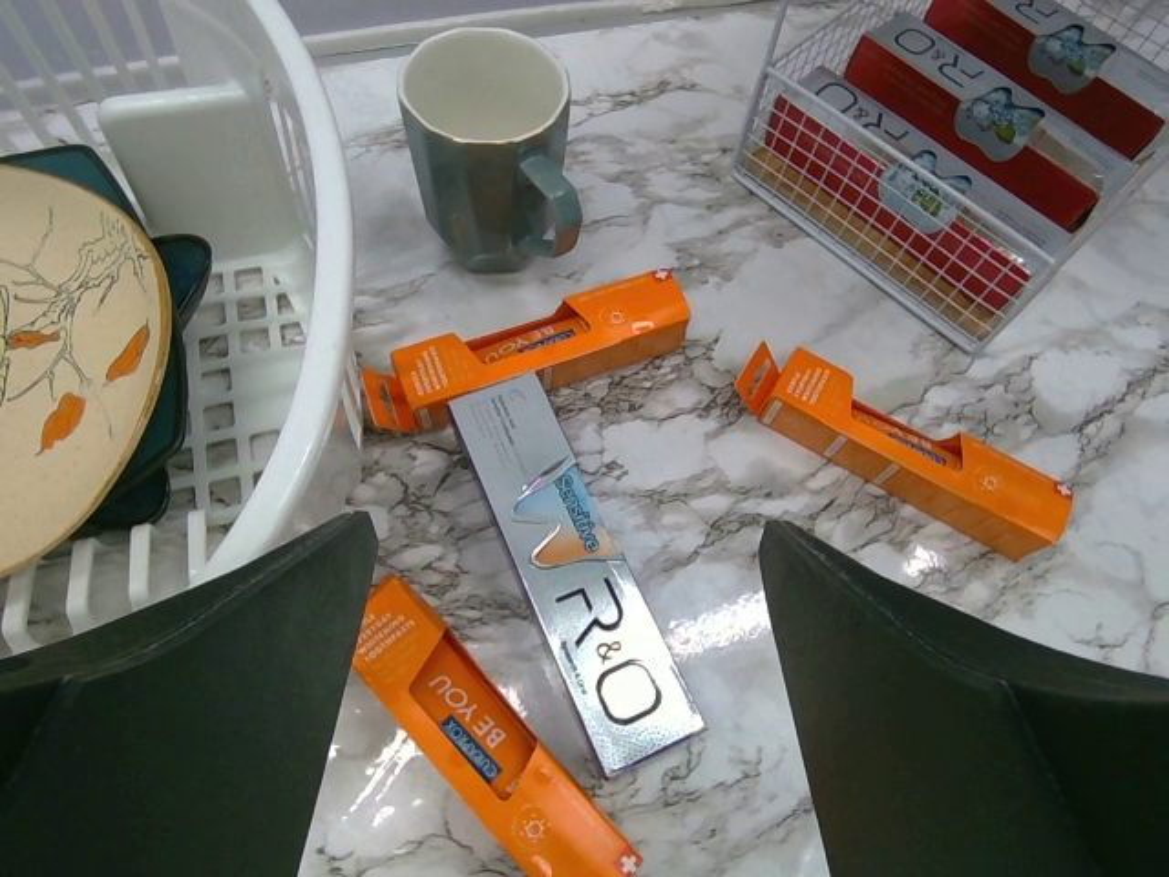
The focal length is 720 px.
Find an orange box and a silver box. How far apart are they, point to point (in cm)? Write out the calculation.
Orange box: pixel (963, 483), depth ≈ 35.9 cm
Silver box: pixel (634, 704), depth ≈ 29.7 cm
Gap in the image plane ≈ 19.2 cm
Depth gap = 35.9 - 29.7 = 6.2 cm
Total distance = sqrt(gap in the image plane^2 + depth gap^2) = sqrt(19.2^2 + 6.2^2) = 20.2 cm
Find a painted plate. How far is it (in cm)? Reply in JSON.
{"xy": [83, 282], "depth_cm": 32.2}
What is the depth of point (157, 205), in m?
0.373
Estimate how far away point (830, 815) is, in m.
0.108
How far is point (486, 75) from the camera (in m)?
0.368
